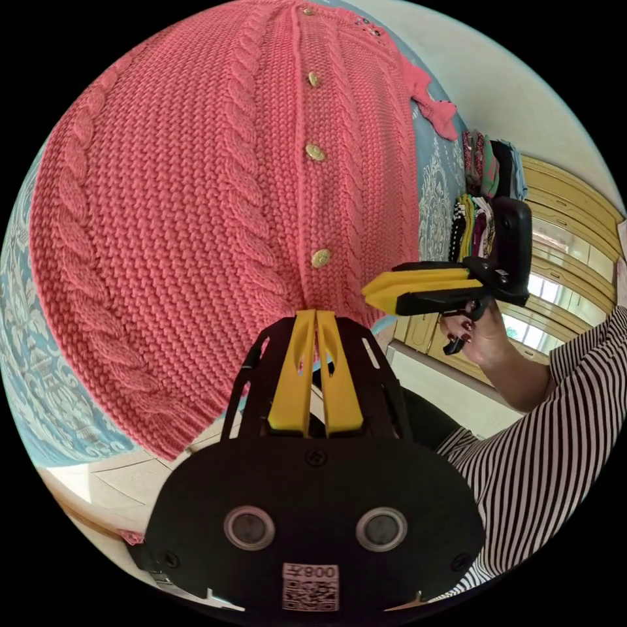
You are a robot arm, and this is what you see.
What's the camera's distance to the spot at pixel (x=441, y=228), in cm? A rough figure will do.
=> 45 centimeters
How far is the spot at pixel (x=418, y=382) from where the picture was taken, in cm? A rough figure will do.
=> 157 centimeters
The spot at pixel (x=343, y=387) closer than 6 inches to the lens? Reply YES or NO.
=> YES
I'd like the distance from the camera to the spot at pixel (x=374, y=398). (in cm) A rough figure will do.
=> 7 centimeters
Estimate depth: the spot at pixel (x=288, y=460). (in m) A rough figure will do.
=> 0.05 meters
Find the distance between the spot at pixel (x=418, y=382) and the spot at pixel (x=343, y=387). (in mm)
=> 1891 millimeters
